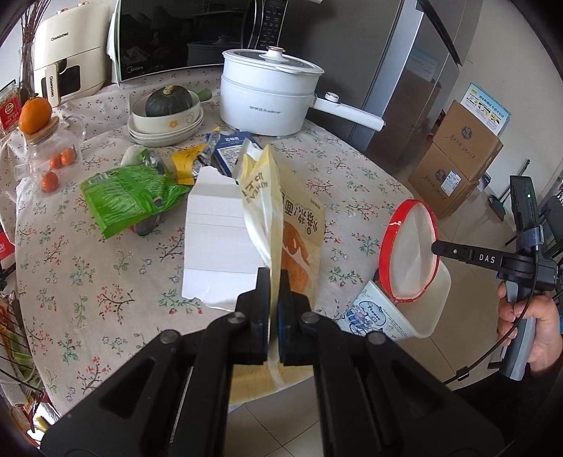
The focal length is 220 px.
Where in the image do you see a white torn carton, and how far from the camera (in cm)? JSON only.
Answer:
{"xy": [217, 239], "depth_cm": 24.3}

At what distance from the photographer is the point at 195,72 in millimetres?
466

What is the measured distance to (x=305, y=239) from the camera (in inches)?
5.82

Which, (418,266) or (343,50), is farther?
(343,50)

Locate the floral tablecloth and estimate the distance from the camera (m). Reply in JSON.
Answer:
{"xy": [105, 246], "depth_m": 0.235}

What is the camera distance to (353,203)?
385 millimetres

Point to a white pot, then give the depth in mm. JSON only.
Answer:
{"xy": [270, 95], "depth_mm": 377}

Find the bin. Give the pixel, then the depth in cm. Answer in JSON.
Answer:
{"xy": [434, 309], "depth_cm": 34.1}

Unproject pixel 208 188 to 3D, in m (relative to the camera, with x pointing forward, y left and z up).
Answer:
(0.272, 0.084, 0.043)

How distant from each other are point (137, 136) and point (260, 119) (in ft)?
0.841

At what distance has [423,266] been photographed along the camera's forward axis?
206mm

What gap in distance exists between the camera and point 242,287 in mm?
234

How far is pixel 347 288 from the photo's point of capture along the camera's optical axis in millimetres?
271

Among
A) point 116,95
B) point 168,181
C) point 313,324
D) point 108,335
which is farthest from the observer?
point 116,95

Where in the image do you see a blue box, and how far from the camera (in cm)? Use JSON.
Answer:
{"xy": [228, 148], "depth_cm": 36.9}

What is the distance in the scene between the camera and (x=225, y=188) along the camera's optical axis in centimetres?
27.8

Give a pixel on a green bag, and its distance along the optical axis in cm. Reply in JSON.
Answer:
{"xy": [131, 197], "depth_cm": 22.7}

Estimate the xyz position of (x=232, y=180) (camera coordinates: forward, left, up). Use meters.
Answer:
(0.286, 0.053, 0.055)

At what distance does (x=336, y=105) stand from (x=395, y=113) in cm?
26.1

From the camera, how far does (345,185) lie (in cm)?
41.6

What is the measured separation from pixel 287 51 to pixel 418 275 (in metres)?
0.868

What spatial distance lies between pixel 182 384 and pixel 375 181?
0.501m

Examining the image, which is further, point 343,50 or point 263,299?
point 343,50
